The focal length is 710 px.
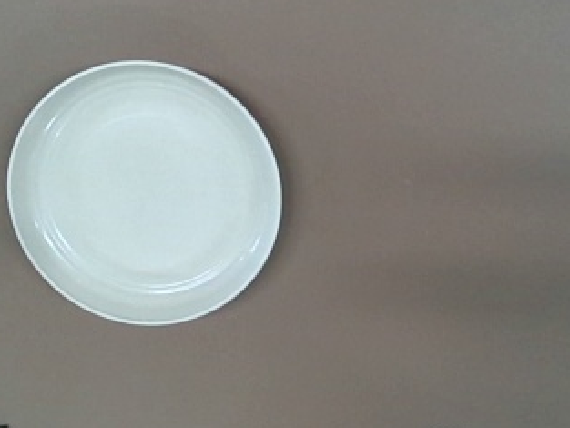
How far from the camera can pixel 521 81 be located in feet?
1.653

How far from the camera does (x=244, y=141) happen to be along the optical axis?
503 mm

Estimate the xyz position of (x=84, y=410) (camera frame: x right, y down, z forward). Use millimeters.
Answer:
(-168, 165, 592)

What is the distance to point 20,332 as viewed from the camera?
570 millimetres

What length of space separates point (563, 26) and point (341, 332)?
0.281 m

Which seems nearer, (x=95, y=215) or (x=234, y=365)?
(x=95, y=215)

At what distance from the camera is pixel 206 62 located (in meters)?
0.501

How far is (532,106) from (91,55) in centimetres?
32.0

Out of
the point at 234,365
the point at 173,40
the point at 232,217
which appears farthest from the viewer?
the point at 234,365

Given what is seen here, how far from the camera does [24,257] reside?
54.9cm

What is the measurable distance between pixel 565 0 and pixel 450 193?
0.157 m

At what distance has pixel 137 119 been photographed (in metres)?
0.509

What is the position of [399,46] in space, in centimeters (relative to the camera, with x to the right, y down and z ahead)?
(8.1, -11.9, 49.7)

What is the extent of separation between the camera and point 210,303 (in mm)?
542

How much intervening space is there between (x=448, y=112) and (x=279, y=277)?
0.587ft

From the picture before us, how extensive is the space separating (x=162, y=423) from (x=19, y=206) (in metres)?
0.218

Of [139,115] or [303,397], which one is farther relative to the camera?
[303,397]

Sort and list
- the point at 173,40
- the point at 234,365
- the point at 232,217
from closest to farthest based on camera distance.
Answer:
the point at 173,40, the point at 232,217, the point at 234,365

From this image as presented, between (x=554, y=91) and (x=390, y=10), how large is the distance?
0.436ft

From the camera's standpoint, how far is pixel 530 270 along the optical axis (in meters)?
0.548

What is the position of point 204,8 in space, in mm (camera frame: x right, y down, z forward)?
(-56, -145, 489)

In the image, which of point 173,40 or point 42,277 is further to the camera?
point 42,277

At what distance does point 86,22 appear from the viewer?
493 mm
